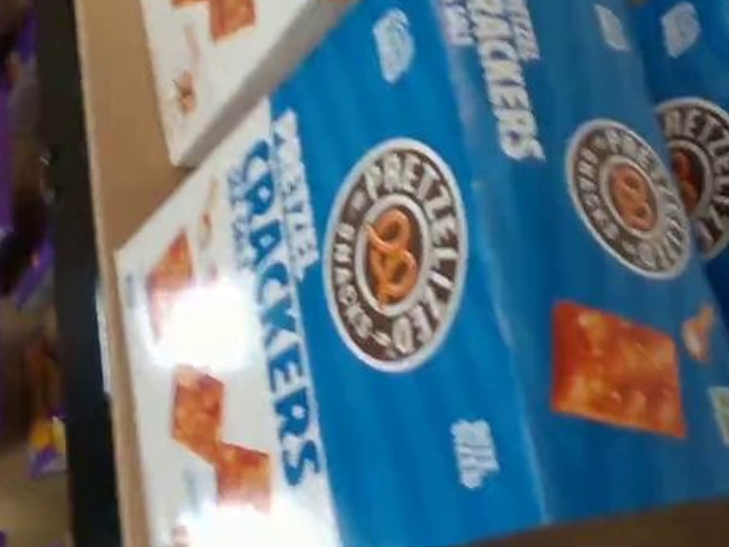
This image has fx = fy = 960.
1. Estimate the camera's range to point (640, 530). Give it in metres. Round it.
0.48 metres.
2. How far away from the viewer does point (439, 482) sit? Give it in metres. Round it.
0.21 metres.
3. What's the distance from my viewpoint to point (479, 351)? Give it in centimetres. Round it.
20 centimetres.
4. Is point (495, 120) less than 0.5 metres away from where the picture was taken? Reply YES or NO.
YES.
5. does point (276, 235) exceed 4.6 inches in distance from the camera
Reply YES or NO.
YES.
